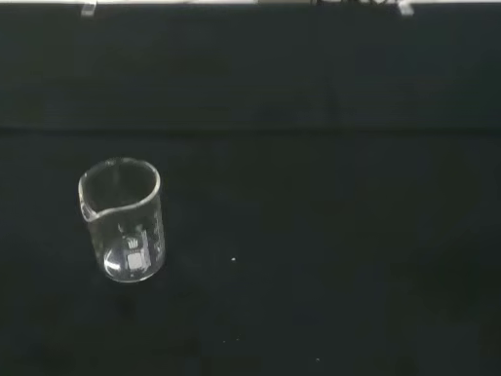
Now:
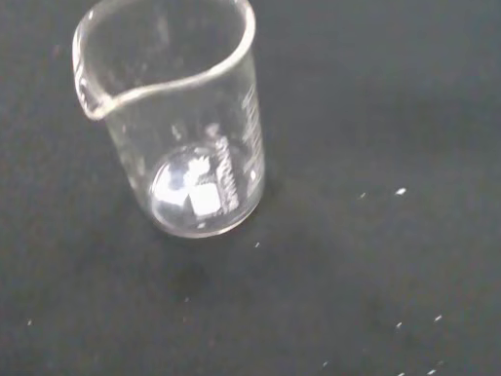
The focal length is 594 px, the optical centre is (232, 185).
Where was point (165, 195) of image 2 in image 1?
[113, 260]
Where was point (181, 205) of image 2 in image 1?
[121, 264]
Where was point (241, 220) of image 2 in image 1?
[152, 273]
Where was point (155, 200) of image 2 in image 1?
[107, 262]
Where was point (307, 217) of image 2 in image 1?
[186, 271]
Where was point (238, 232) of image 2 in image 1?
[150, 279]
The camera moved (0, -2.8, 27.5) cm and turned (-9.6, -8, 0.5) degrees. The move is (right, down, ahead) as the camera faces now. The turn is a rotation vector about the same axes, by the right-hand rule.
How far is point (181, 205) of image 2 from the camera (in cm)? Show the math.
Same point in image 1: (121, 264)
Lens distortion: small
Corrected for the turn = (121, 264) rotated by (9.6, 8, -0.5) degrees = (206, 164)
Shift in y = 164 - 205 = -41 px
Pixels from centre = 164 - 185 = -21 px
Depth = (focal length × move down - pixels from centre × move ahead) / shift = (594 × (-2.8) - (-21) × 27.5) / (-41) = (-1663.2 - (-577.5)) / (-41) = -1085.7 / (-41) = 26.5 cm
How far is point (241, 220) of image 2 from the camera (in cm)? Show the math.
Same point in image 1: (152, 273)
Lens distortion: small
Corrected for the turn = (152, 273) rotated by (9.6, 8, -0.5) degrees = (236, 173)
Shift in y = 173 - 220 = -47 px
Pixels from centre = 173 - 185 = -12 px
Depth = (focal length × move down - pixels from centre × move ahead) / shift = (594 × (-2.8) - (-12) × 27.5) / (-47) = (-1663.2 - (-330)) / (-47) = -1333.2 / (-47) = 28.4 cm
